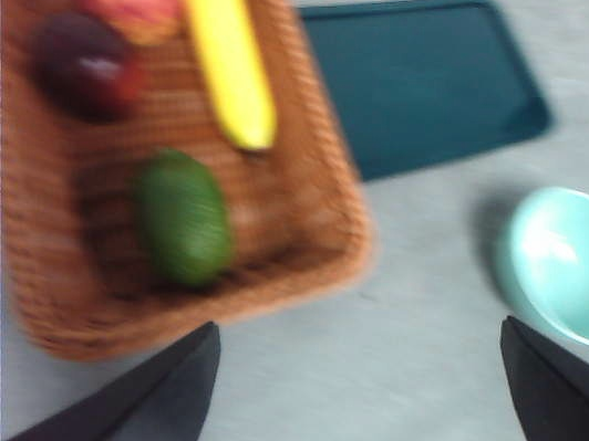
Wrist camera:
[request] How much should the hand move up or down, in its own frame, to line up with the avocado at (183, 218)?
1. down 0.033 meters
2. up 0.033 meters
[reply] 1
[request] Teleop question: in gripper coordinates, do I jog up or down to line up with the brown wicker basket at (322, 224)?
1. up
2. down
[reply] 2
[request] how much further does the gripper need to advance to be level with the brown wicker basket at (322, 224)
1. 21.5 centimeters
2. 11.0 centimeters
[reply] 1
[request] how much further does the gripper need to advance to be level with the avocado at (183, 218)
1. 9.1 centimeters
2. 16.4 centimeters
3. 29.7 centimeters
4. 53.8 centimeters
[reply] 2
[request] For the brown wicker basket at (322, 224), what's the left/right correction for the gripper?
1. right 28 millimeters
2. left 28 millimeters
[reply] 2
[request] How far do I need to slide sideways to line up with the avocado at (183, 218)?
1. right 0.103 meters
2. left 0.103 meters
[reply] 2
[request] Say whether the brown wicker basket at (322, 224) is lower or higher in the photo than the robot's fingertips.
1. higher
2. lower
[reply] 1
